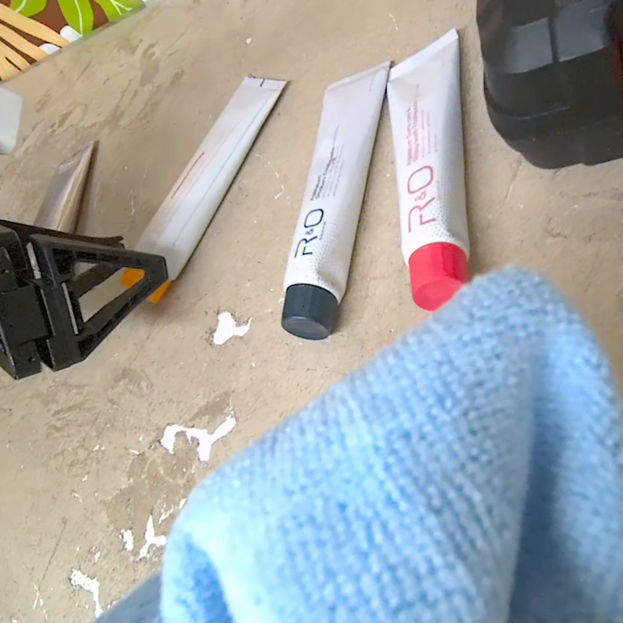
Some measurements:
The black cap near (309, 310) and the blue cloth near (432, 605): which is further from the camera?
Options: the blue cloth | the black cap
the black cap
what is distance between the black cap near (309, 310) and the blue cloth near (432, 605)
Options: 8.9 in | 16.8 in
8.9 in
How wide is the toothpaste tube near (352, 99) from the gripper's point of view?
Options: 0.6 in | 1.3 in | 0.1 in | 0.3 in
1.3 in
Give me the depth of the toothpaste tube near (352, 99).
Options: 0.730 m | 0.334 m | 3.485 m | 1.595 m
0.334 m
